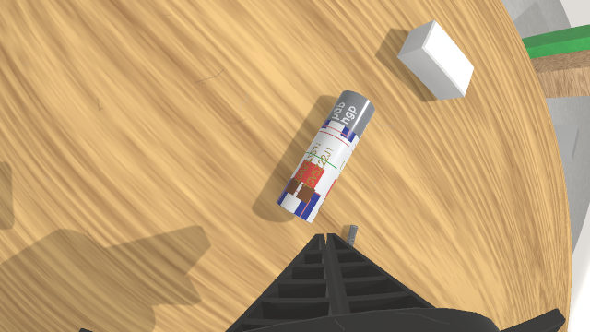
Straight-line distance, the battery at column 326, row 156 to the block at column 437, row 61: 94 mm.
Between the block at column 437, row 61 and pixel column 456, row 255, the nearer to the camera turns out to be the block at column 437, row 61.
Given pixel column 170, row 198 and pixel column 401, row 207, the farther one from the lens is pixel column 401, row 207.
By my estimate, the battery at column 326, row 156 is 135 mm from the camera.
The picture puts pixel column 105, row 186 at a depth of 120 mm.
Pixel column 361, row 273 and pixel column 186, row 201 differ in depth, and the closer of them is pixel column 361, row 273.
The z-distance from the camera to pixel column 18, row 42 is 92 mm.
